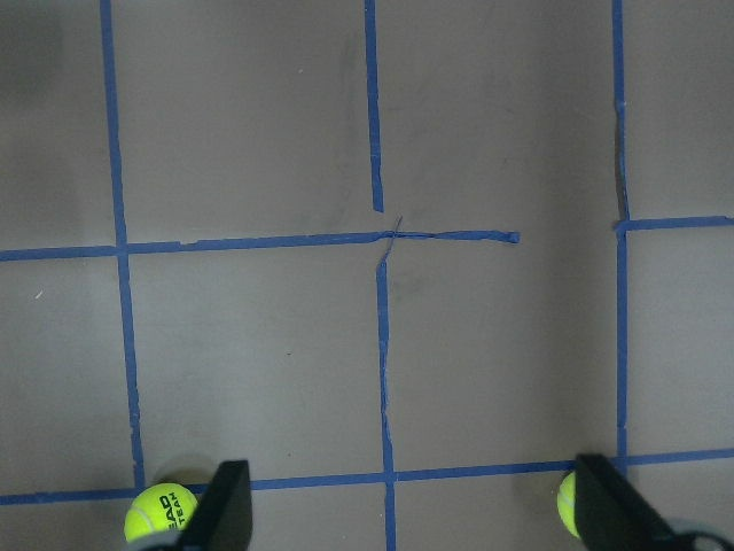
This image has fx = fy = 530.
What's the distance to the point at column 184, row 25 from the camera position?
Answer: 49.1 centimetres
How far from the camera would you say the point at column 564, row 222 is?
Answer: 52.1 centimetres
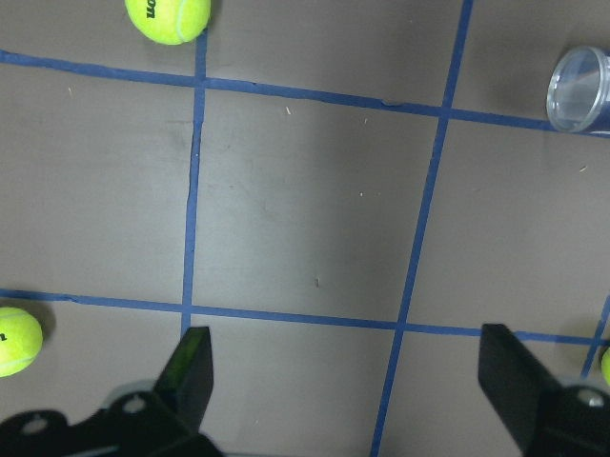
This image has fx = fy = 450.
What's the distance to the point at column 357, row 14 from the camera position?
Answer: 41.1 centimetres
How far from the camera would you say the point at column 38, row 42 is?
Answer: 40.1 centimetres
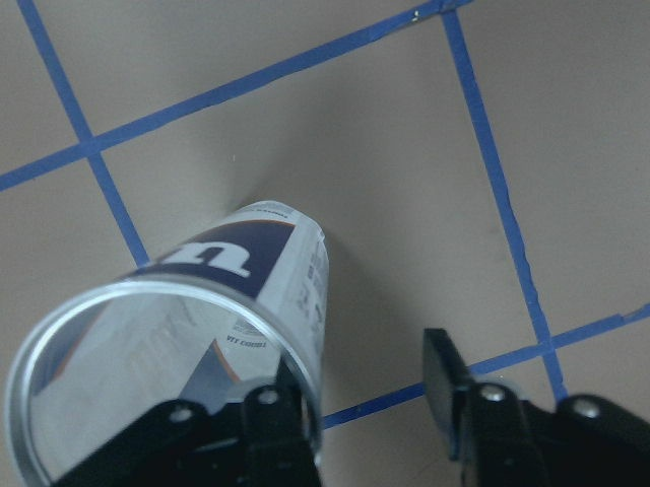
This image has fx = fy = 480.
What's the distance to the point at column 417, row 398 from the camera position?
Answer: 34.1 centimetres
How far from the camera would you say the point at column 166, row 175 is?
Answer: 31.2 centimetres
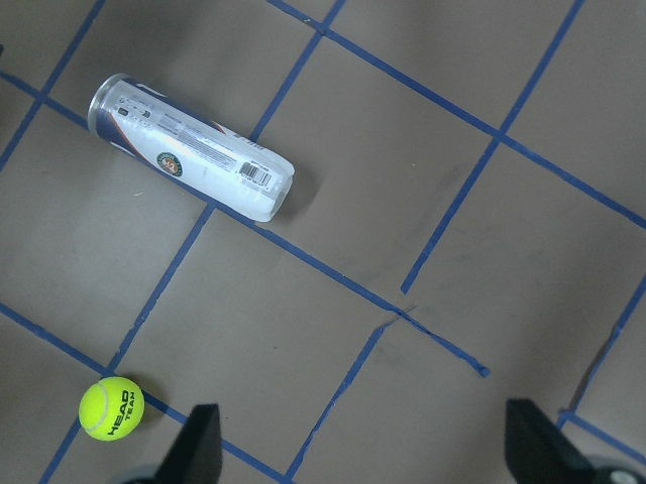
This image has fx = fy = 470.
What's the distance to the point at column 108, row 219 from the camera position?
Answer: 55.1 centimetres
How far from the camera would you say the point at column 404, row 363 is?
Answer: 54.9 centimetres
